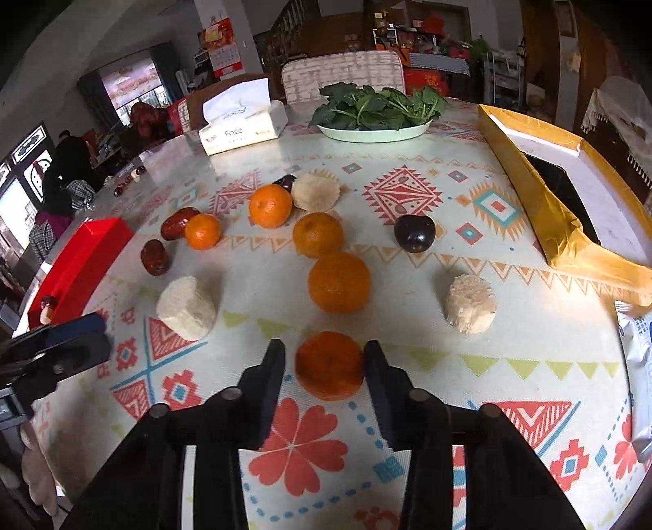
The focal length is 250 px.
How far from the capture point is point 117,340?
0.169 m

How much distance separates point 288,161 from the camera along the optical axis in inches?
11.44

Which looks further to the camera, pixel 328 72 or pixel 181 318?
pixel 328 72

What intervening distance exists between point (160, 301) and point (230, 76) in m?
2.812

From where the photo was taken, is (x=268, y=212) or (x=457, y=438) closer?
(x=457, y=438)

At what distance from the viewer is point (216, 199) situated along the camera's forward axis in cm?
26.9

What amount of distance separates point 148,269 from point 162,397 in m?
0.119

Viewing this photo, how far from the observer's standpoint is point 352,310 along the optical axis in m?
0.134

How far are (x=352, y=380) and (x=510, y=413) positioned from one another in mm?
90

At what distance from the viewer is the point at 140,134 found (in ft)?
7.720

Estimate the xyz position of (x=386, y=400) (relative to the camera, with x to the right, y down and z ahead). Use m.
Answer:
(0.022, 0.041, 0.077)

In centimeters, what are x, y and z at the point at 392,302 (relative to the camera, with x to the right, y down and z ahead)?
(4.2, 1.3, 14.5)

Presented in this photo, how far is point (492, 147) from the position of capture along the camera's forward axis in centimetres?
23.7

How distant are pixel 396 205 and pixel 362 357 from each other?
0.463 feet

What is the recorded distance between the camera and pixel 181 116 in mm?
792

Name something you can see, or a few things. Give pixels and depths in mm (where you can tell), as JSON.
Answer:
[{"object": "foil packet", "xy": [635, 367]}, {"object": "tissue box", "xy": [240, 126], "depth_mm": 334}, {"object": "red box", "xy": [81, 265]}, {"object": "open gold box", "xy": [546, 195]}]

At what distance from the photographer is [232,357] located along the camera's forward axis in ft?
0.469
